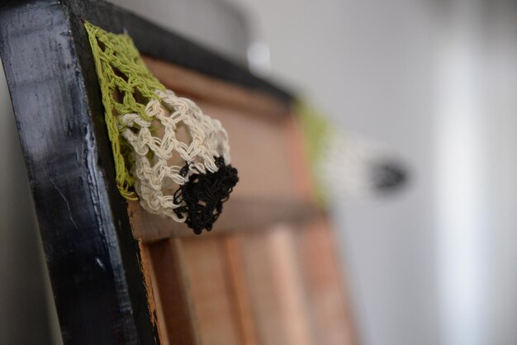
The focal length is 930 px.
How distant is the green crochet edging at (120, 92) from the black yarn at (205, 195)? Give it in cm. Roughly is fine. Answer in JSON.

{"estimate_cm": 5}

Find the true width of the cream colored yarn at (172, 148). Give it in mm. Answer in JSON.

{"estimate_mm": 40}

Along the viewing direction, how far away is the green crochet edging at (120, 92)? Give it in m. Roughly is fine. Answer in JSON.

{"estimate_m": 0.32}

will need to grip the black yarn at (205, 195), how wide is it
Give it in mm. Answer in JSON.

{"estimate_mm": 24}

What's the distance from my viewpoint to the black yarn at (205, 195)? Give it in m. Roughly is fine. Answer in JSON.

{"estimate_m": 0.31}

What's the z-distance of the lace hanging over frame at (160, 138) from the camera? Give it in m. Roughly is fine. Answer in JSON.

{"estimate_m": 0.34}

